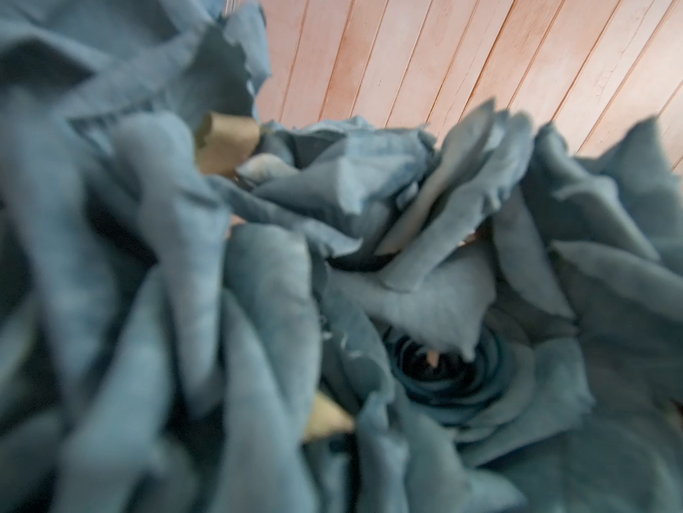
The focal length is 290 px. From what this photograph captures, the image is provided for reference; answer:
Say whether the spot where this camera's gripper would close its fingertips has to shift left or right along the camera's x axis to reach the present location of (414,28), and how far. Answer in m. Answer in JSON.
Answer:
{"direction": "right", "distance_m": 0.120}

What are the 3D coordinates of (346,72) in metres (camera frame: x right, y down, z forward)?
(0.010, -0.307, 0.521)

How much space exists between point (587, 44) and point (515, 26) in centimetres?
11.3

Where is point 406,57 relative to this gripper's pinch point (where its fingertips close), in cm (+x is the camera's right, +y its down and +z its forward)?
(11.0, -37.1, 40.4)

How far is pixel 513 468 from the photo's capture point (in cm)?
7.1

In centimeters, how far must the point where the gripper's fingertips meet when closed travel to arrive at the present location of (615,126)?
63.7

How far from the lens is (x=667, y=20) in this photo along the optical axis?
16.30 inches

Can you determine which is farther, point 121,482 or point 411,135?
point 411,135

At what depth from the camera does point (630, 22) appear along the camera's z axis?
16.67 inches

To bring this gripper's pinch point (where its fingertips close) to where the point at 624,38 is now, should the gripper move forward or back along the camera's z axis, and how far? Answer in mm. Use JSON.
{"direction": "forward", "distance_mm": 338}

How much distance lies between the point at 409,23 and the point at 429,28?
0.114 feet

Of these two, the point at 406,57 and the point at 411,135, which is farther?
the point at 406,57

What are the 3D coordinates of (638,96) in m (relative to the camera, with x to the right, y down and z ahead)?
(0.472, -0.237, 0.447)

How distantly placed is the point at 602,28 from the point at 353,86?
0.39 metres

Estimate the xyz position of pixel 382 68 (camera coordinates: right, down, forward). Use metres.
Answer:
(0.072, -0.307, 0.508)

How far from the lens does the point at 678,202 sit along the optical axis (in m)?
0.06

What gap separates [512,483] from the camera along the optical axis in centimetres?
6.8

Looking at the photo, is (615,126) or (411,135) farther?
(615,126)

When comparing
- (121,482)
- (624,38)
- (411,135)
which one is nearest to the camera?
(121,482)

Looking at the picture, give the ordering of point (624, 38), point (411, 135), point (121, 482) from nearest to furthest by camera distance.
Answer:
point (121, 482) < point (411, 135) < point (624, 38)

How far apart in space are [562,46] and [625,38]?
0.277 ft

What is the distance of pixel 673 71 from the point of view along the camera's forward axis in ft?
1.41

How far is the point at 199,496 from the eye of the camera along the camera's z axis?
4.9cm

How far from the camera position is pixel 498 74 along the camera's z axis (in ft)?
1.57

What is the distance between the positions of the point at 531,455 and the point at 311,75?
1.945ft

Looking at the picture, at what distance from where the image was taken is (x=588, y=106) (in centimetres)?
46.5
